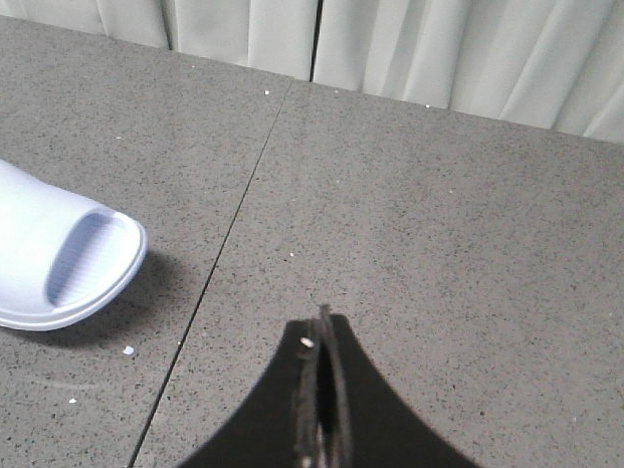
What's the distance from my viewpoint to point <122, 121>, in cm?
57 centimetres.
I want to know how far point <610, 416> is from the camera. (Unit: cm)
Roughly 40 centimetres from the viewpoint.
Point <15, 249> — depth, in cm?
Depth: 33 centimetres.
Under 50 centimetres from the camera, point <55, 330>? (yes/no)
Yes
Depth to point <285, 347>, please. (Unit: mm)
Looks like 97 millimetres.
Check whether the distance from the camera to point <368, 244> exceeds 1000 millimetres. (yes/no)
No
